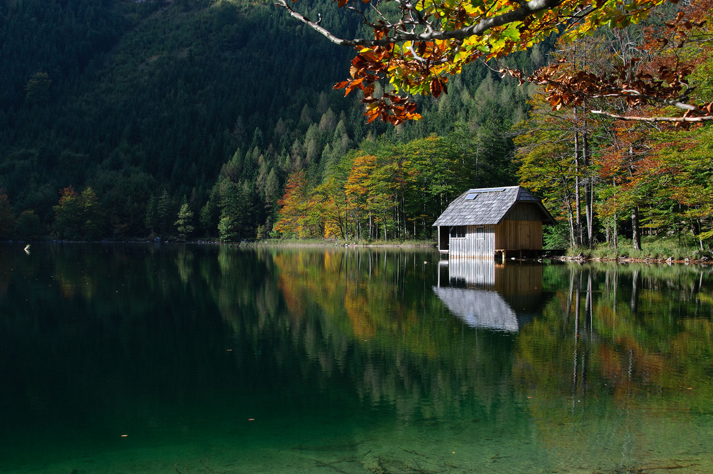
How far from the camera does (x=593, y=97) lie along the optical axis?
5029 millimetres

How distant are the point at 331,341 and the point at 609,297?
8524mm

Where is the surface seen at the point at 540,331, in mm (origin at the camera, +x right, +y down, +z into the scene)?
(3312, 1693, 9630)

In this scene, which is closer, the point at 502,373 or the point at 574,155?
the point at 502,373

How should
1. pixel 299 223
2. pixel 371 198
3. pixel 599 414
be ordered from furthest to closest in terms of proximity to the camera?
pixel 299 223 → pixel 371 198 → pixel 599 414

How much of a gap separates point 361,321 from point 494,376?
438 centimetres

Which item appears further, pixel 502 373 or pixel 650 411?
pixel 502 373

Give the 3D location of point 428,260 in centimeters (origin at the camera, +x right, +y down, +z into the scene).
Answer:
(424, 140, 3154)

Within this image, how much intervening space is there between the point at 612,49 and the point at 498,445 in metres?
33.7

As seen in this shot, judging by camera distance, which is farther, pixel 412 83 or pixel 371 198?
pixel 371 198

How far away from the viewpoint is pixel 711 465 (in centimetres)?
442

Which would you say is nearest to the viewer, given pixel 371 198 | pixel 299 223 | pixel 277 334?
pixel 277 334

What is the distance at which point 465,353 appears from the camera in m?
8.12

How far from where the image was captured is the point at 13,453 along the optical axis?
188 inches

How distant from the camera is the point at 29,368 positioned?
7.61m

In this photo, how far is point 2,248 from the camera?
176 ft

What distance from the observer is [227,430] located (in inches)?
208

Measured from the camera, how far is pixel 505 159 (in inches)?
2033

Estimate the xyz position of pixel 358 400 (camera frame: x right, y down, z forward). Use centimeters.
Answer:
(2, 187, 612)

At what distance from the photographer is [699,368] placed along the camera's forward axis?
7.28 meters

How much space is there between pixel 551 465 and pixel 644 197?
84.2 feet

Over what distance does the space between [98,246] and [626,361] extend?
63.4 m

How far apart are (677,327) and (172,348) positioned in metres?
9.13
